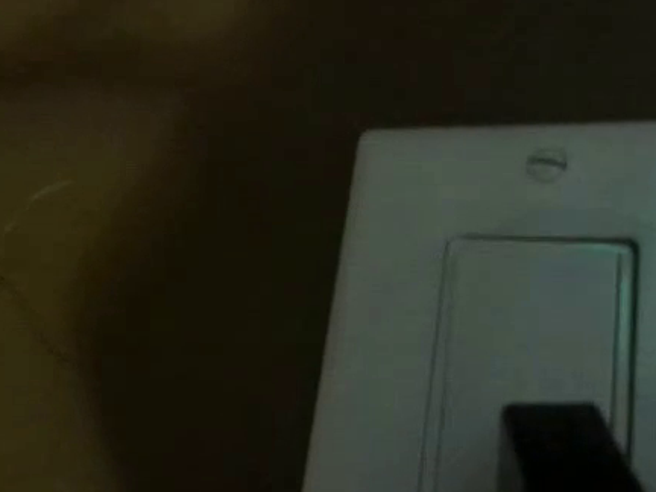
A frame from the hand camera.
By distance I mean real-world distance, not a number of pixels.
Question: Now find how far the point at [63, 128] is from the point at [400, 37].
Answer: Roughly 71mm.

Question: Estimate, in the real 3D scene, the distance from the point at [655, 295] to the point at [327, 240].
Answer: About 64mm, straight-line.

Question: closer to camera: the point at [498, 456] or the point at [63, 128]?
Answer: I'd say the point at [498, 456].

